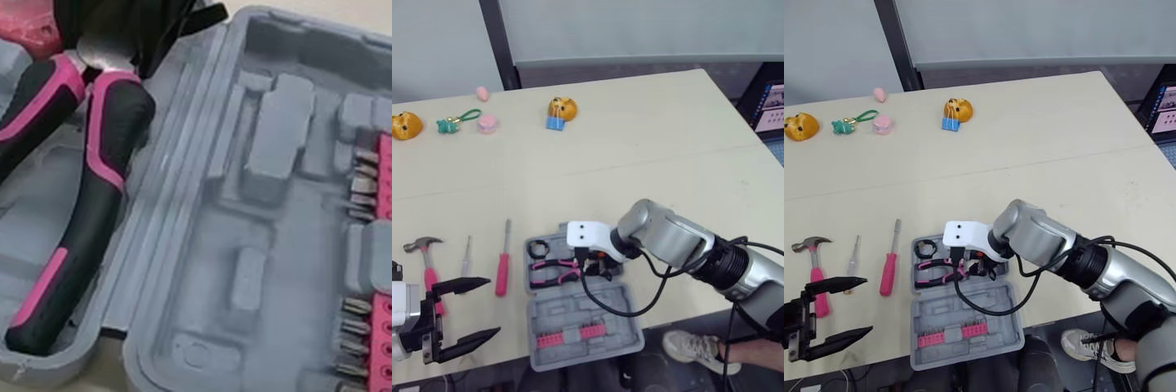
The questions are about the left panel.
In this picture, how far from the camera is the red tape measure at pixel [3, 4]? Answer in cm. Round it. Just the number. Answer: 30
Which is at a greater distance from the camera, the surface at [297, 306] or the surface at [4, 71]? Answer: surface at [4, 71]
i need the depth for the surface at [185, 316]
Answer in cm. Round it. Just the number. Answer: 22
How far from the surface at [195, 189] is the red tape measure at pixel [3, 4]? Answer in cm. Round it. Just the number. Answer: 12
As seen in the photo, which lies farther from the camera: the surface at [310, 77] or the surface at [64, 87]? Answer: surface at [310, 77]
